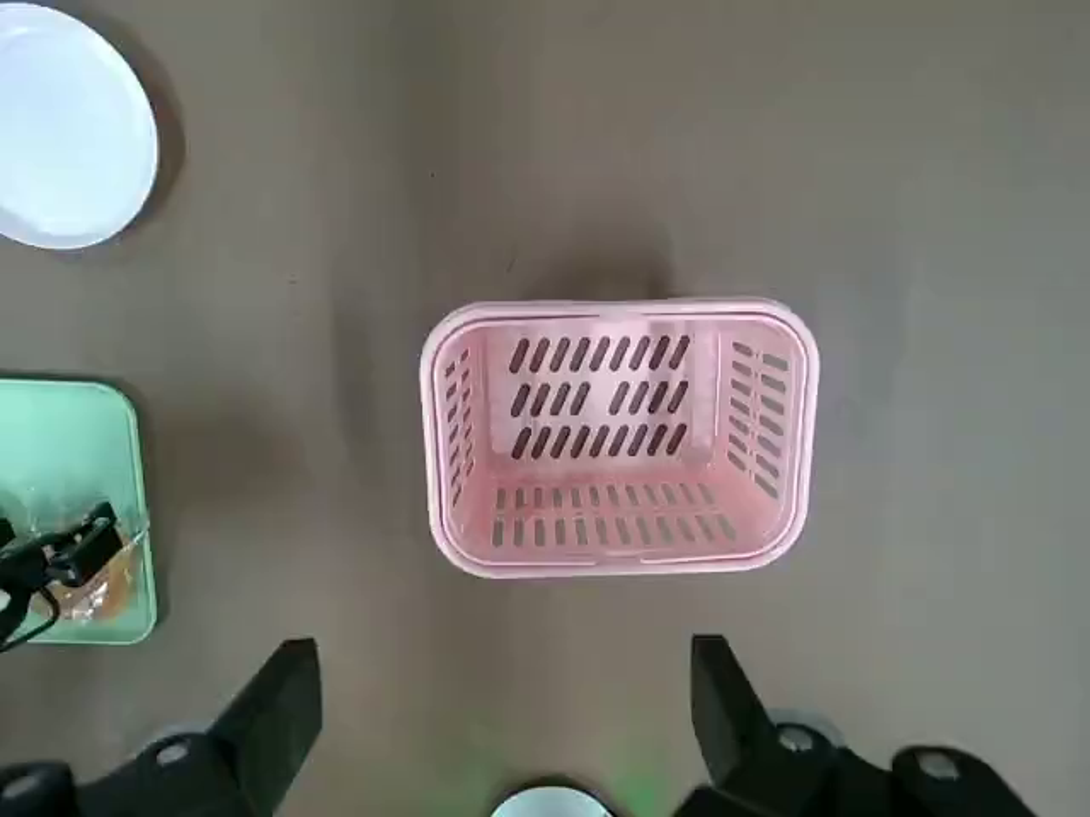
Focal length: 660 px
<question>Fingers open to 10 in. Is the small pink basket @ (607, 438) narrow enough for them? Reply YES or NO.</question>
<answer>YES</answer>
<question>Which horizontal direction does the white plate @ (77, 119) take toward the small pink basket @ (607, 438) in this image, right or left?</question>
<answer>right</answer>
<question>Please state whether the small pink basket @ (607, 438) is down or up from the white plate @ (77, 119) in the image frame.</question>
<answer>down</answer>
